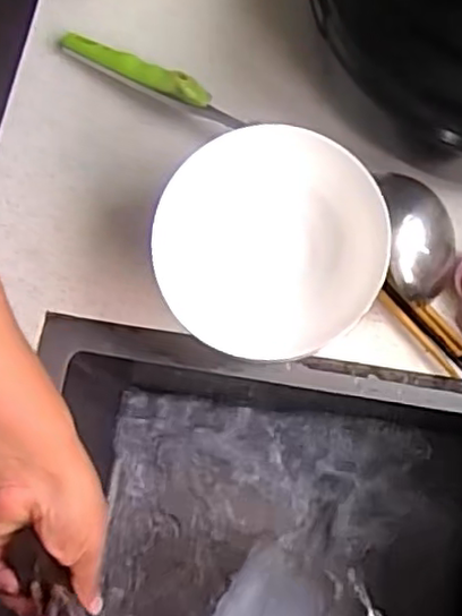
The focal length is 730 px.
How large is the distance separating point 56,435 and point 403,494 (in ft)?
1.133

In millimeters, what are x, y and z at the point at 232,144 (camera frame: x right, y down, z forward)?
(1, -106, 465)

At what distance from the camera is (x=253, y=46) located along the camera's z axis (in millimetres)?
591

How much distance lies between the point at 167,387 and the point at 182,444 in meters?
0.055

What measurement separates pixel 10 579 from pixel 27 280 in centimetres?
20.5

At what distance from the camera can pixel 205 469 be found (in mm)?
713

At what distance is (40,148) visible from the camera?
0.580 metres

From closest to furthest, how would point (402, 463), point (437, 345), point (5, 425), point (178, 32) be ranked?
point (5, 425)
point (437, 345)
point (178, 32)
point (402, 463)

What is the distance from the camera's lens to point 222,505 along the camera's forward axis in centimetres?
71.1

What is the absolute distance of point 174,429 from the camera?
2.350 ft

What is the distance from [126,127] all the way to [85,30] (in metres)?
0.108

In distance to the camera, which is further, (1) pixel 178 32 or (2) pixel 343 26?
(1) pixel 178 32

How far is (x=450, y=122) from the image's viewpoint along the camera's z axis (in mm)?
443

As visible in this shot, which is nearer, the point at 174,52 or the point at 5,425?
the point at 5,425

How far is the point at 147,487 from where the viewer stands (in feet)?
2.336

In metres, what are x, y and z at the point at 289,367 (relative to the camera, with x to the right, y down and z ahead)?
(0.042, 0.041, 0.533)

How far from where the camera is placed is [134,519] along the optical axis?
71.0 cm

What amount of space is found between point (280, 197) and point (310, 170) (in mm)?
28

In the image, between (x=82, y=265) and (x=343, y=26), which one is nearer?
(x=343, y=26)

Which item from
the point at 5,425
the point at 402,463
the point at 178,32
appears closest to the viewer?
the point at 5,425

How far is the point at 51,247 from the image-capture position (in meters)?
0.565

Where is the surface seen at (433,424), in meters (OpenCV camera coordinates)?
(0.177, 0.100, 0.648)

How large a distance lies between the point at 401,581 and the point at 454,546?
0.186ft
